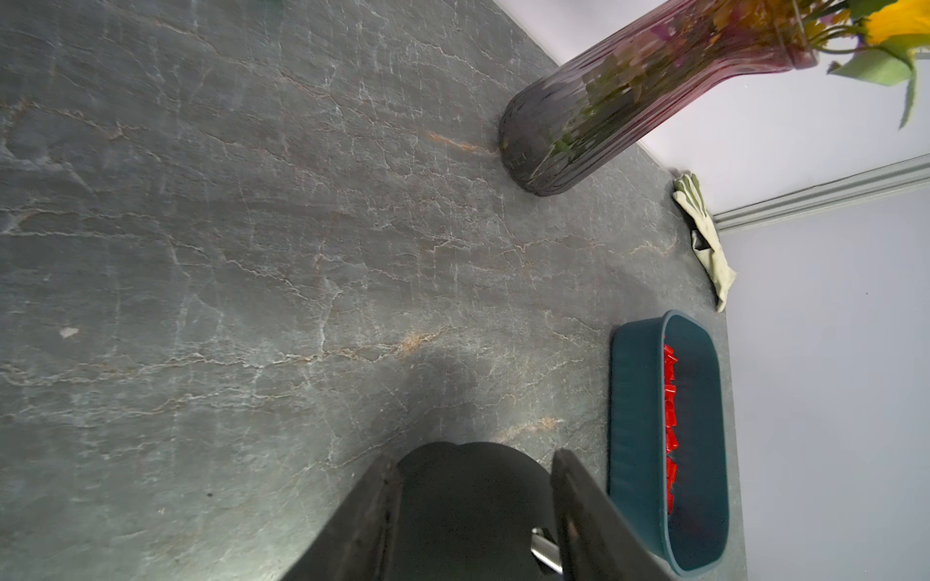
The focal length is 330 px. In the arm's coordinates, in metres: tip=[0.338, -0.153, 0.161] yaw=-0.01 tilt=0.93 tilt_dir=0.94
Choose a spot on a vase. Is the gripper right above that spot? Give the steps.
Vase: at (586, 112)
Where the gripper would land: (329, 417)
Offset right in the image ≈ 0.158 m
Offset up in the image ≈ 0.224 m
Image right, in the arm's axes = (cos(yaw), sin(yaw)) = (cos(-0.01), sin(-0.01)) = (1.000, -0.010)
Image up, in the arm's axes = (-sin(yaw), cos(yaw)) = (0.010, 1.000)
Move = offset right × image right + offset up × image up = 0.158 × (1.000, -0.010) + 0.224 × (0.010, 1.000) = (0.160, 0.222) m
Goal = tip + move = (0.338, -0.153) + (0.160, 0.222) = (0.498, 0.069) m
Distance to move = √(0.160² + 0.222²) = 0.274 m
Lined up (within 0.02 m)? 0.274 ≥ 0.02, so no
